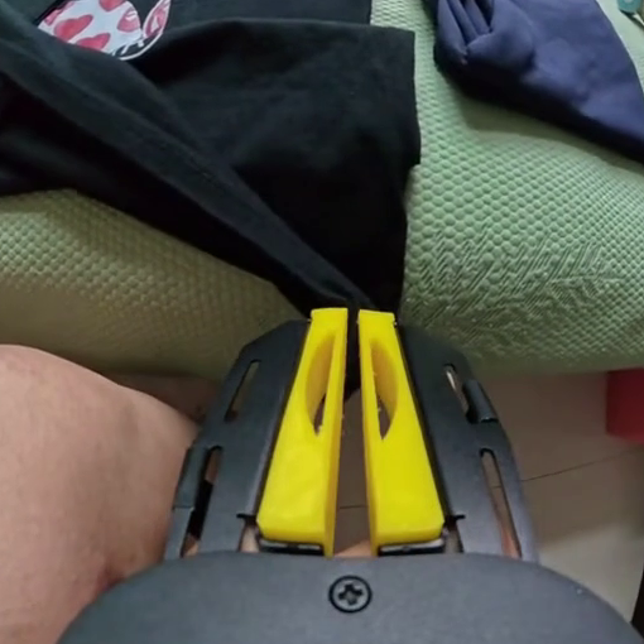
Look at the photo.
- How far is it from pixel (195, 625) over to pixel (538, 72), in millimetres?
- I get 319 mm.
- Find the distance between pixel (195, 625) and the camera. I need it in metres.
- That's 0.04 m.
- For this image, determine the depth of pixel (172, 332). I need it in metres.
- It's 0.22 m away.
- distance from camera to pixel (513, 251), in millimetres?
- 197 mm or so.
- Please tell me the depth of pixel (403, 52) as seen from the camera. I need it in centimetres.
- It's about 18 cm away.
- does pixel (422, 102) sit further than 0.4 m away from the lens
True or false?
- False
